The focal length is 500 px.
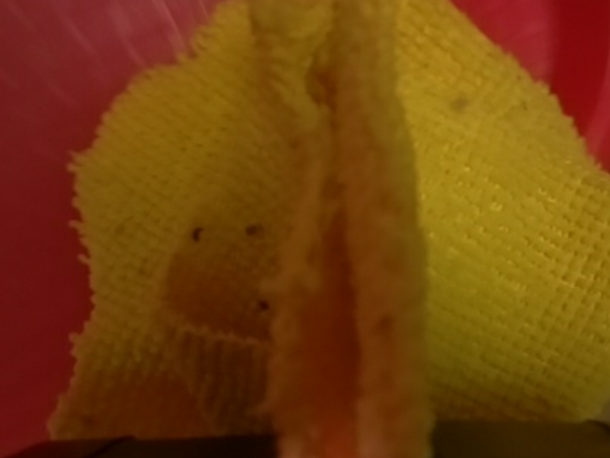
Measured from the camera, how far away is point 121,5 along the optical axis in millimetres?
127

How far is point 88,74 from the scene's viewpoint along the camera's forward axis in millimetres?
127

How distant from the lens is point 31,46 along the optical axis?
12.4 centimetres

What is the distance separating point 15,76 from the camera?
0.406ft

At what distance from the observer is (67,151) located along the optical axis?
128mm

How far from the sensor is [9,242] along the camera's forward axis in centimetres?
12.8

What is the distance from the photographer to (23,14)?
122 mm
